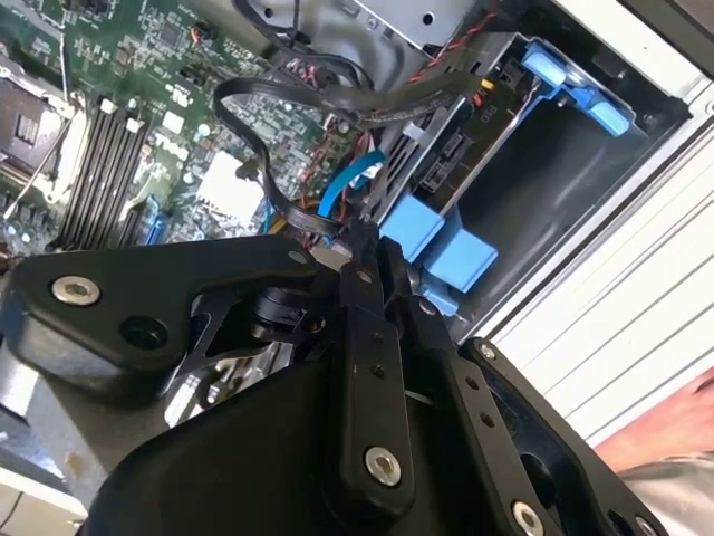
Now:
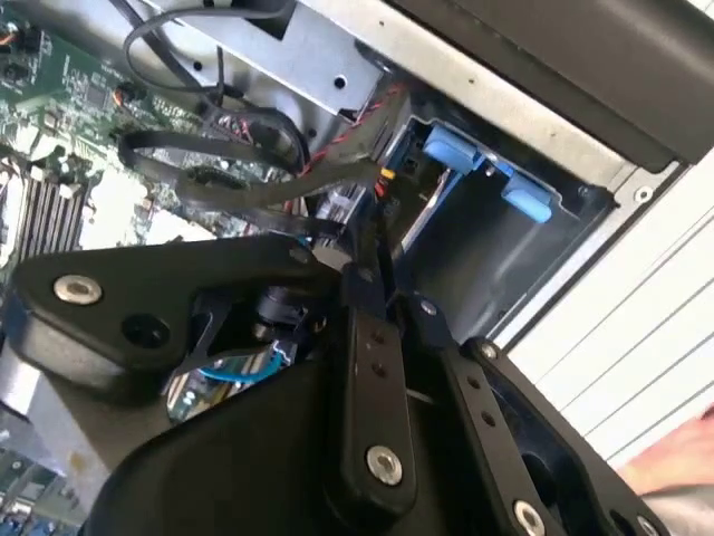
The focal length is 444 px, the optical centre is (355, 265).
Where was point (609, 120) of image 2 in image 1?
[696, 35]
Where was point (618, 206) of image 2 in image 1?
[691, 116]
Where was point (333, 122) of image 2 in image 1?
[394, 69]
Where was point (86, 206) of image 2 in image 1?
[146, 143]
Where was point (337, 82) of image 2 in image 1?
[425, 18]
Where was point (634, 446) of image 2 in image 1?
[640, 407]
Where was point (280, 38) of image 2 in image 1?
out of view
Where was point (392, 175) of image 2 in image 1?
[490, 86]
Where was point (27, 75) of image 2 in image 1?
[105, 10]
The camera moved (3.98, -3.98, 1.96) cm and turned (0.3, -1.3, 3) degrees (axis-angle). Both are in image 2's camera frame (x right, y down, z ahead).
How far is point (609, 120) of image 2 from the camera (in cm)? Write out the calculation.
In image 1: (696, 35)
Lens distortion: small
Corrected for the turn = (696, 35) rotated by (-0.3, 1.3, -3) degrees = (699, 16)
Shift in y = 16 - 120 = -104 px
Pixels from centre = 16 - 265 = -249 px
Depth = (focal length × move down - pixels from centre × move ahead) / shift = (444 × (-3.98) - (-249) × 1.96) / (-104) = (-1767.12 - (-488.04)) / (-104) = -1279.08 / (-104) = 12.3 cm
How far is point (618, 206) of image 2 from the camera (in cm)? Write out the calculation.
In image 1: (691, 116)
Lens distortion: small
Corrected for the turn = (691, 116) rotated by (-0.3, 1.3, -3) degrees = (698, 98)
Shift in y = 98 - 206 = -108 px
Pixels from centre = 98 - 265 = -167 px
Depth = (focal length × move down - pixels from centre × move ahead) / shift = (444 × (-3.98) - (-167) × 1.96) / (-108) = (-1767.12 - (-327.32)) / (-108) = -1439.8 / (-108) = 13.3 cm
